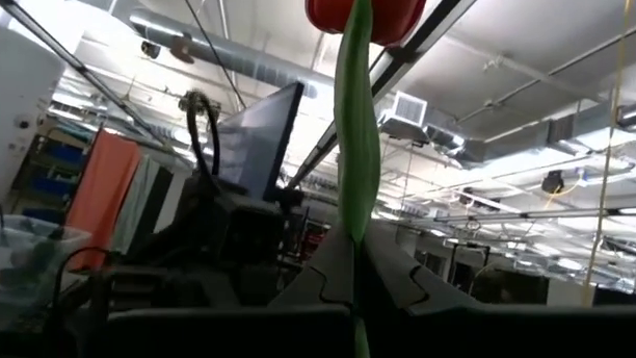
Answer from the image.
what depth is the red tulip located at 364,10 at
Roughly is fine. Approximately 10 centimetres
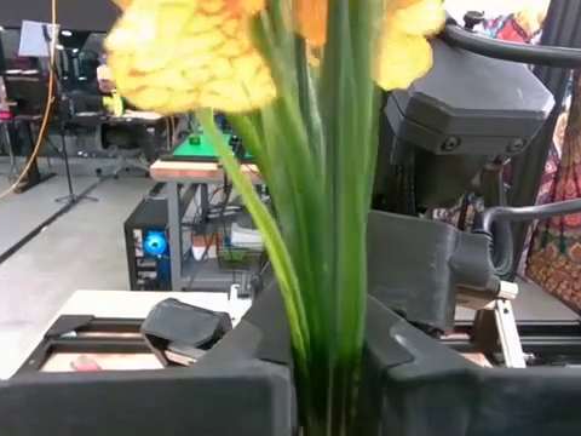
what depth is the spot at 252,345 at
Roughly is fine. Approximately 6 centimetres
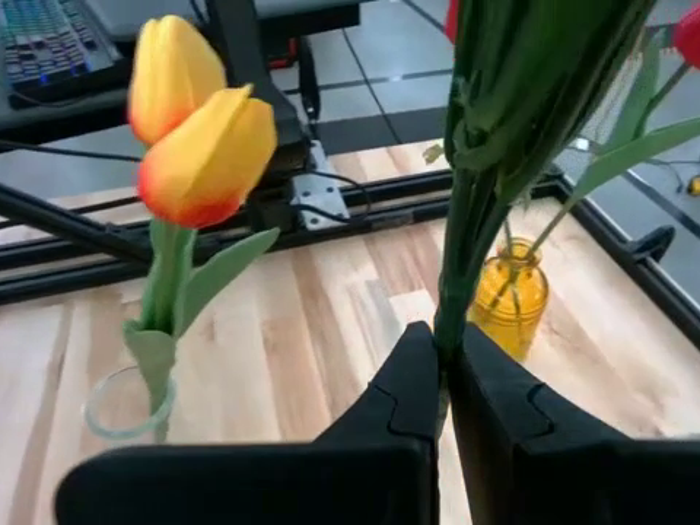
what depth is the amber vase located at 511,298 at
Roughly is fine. Approximately 38 centimetres
